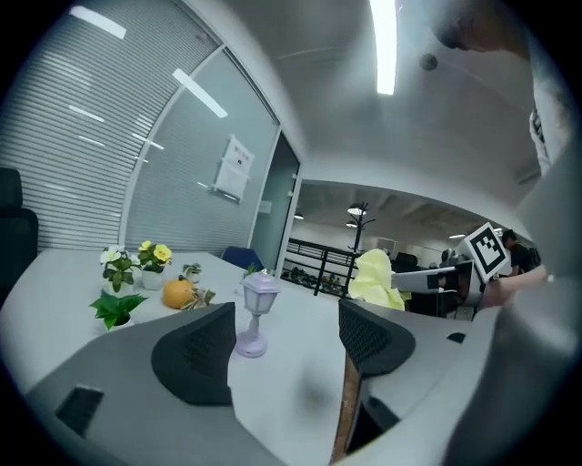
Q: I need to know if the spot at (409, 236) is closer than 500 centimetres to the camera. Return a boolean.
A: true
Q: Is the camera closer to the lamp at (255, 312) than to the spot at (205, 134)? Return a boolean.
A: true
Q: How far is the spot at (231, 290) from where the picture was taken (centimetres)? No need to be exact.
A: 50 centimetres
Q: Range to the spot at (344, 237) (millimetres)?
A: 3596 millimetres
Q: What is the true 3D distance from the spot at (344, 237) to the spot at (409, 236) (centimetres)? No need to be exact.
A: 178 centimetres
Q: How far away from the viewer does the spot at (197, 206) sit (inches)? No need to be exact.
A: 33 inches
